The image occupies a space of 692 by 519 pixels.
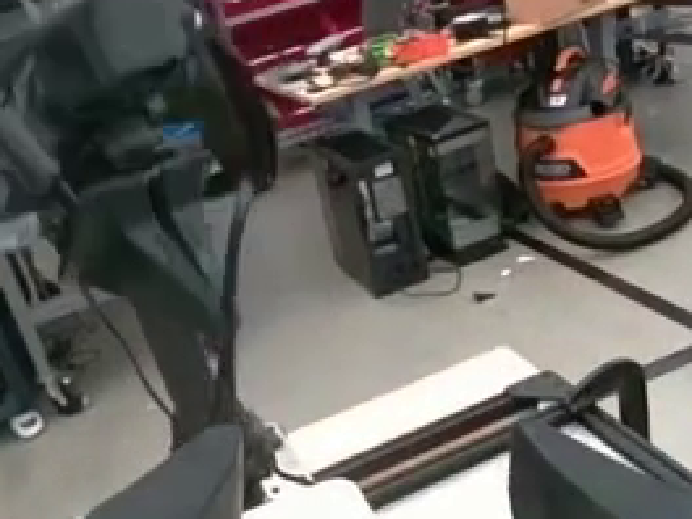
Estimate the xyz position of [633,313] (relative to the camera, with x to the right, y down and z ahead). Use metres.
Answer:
(0.900, 0.174, 2.736)

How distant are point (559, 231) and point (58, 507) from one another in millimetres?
2037

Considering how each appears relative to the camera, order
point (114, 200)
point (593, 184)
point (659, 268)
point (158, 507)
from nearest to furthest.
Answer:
1. point (158, 507)
2. point (114, 200)
3. point (659, 268)
4. point (593, 184)

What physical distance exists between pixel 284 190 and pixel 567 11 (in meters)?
1.832

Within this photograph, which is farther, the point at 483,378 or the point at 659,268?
the point at 659,268

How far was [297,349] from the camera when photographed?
300.3cm

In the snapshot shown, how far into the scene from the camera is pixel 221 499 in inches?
3.32

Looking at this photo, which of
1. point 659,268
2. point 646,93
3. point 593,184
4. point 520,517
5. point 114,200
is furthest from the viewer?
point 646,93

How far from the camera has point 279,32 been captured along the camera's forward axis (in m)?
4.534

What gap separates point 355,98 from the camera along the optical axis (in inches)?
123.33

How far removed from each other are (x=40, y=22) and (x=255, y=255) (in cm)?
352.4

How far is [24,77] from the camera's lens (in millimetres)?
352

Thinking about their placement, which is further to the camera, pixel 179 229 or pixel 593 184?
pixel 593 184

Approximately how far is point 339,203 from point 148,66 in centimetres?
295.1

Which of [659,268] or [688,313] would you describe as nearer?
[688,313]

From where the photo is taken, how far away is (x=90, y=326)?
345.7 cm

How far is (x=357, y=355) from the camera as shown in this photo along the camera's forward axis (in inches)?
113.13

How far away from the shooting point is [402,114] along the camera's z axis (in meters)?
3.419

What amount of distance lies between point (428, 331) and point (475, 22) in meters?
1.243

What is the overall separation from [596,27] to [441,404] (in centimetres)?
280.2

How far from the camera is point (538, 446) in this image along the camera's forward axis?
9.8 cm

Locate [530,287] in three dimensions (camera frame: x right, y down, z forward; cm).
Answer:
(64.4, 10.2, 304.2)

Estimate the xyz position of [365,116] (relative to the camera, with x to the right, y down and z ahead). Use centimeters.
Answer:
(6.9, -56.0, 341.1)
